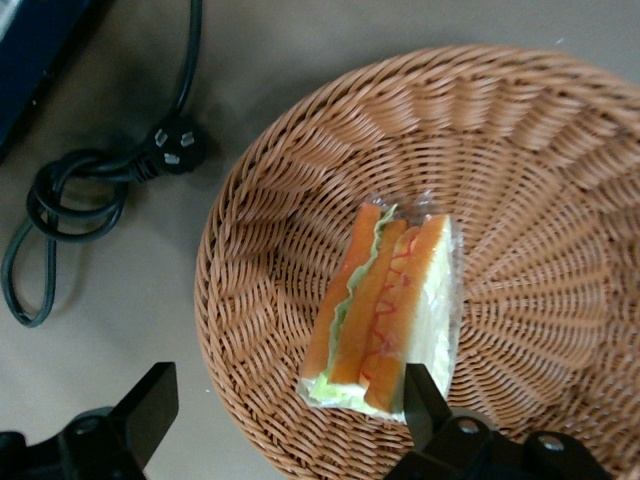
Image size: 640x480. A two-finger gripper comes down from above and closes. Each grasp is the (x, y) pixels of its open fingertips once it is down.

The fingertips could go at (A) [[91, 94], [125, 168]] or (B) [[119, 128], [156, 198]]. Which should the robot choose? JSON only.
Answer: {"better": "B", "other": "finger_hits_object"}

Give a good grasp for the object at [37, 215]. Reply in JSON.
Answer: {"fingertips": [[90, 130], [144, 208]]}

